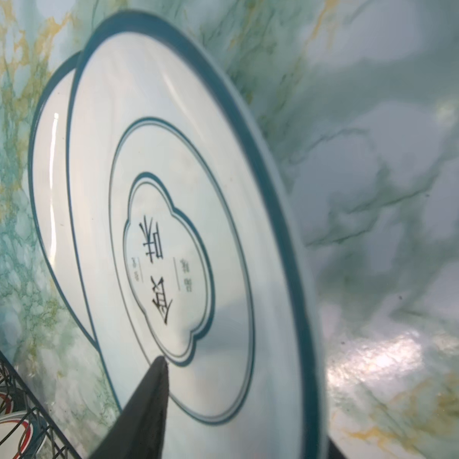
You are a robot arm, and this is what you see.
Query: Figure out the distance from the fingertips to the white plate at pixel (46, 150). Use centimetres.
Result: 17.5 cm
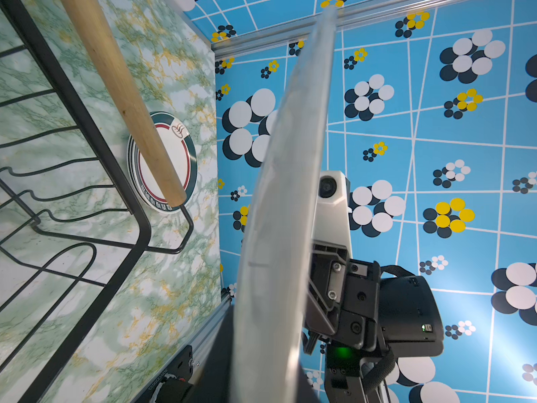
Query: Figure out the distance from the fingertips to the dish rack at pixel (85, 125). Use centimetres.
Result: 17.7 cm
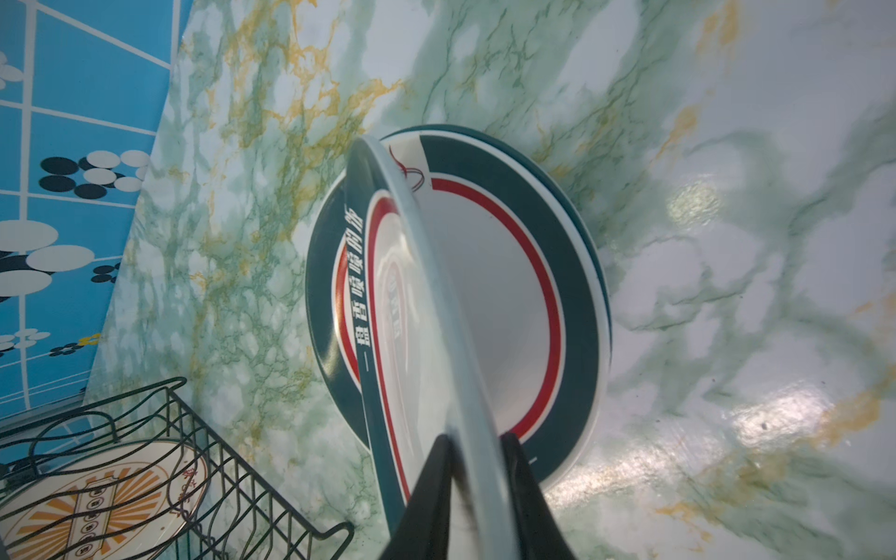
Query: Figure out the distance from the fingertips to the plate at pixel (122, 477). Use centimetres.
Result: 45.0 cm
